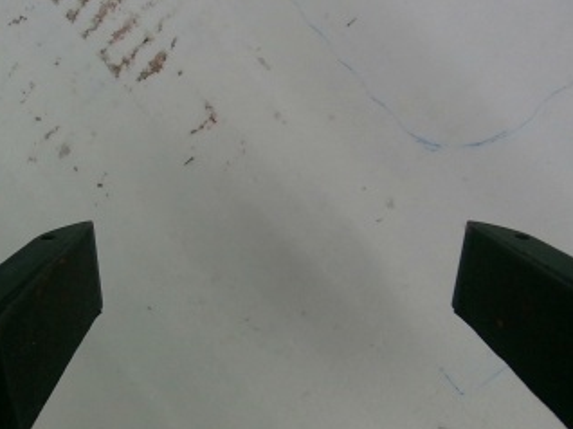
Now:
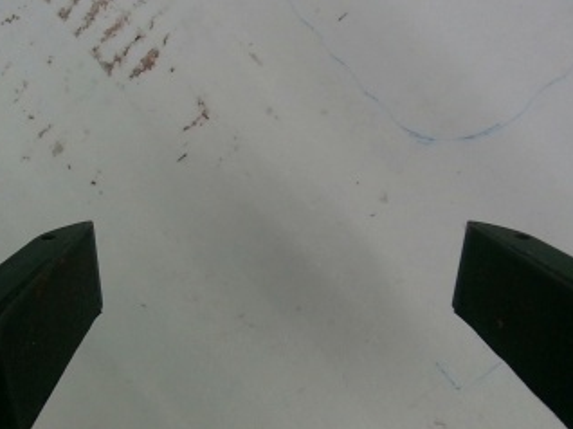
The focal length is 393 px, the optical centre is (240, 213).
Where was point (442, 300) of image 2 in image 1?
[444, 303]
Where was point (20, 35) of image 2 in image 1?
[28, 36]
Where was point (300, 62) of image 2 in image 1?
[307, 67]
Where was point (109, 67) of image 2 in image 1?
[116, 69]
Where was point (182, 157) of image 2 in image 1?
[189, 161]
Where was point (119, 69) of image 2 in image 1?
[127, 71]
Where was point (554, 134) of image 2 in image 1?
[560, 142]
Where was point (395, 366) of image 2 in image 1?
[399, 371]
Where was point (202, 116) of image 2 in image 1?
[210, 119]
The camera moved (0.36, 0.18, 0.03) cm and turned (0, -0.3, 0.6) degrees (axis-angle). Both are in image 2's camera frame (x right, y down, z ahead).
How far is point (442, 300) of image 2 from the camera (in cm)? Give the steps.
In image 1: (444, 303)
Lens distortion: small
With the camera's turn undone = (444, 303) rotated by (0, 0.3, -0.6) degrees = (448, 301)
Shift in x = 448 - 442 = 6 px, too small to triangulate
Depth by eye ≈ 15.9 cm
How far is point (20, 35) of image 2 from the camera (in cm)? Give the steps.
In image 1: (28, 36)
Lens distortion: small
With the camera's turn undone = (28, 36) rotated by (0, 0.3, -0.6) degrees = (29, 39)
Shift in x = 29 - 20 = 9 px, too small to triangulate
Depth by eye ≈ 17.6 cm
